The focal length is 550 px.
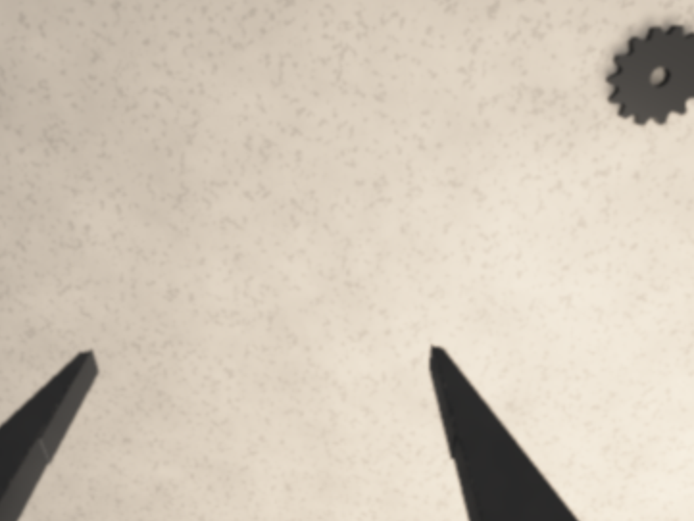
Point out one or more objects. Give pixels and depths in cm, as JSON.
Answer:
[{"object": "gear", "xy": [675, 81], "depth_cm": 34.8}]

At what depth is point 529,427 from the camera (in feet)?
1.52

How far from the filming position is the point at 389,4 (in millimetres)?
343

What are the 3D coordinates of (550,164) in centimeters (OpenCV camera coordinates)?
(13.5, -6.4, 37.8)

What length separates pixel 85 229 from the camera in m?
0.41

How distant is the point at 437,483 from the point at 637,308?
22.4 centimetres

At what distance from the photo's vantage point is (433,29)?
34.8cm

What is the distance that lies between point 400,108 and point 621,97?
0.14m

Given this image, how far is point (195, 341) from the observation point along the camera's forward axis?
0.44 metres

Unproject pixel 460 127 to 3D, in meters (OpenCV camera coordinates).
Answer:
(0.074, -0.087, 0.370)

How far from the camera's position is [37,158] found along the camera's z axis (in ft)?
1.27

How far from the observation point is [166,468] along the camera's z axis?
495 millimetres

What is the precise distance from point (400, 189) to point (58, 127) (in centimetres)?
24.2

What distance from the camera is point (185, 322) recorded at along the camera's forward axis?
0.43 m
